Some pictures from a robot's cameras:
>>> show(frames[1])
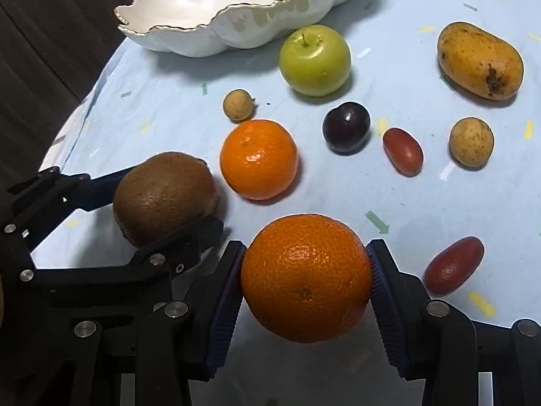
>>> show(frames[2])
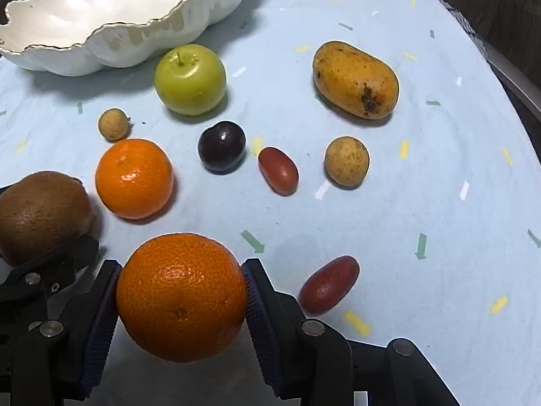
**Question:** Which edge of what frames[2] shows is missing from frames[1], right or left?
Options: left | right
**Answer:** right

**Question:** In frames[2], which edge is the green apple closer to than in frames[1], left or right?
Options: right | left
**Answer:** left

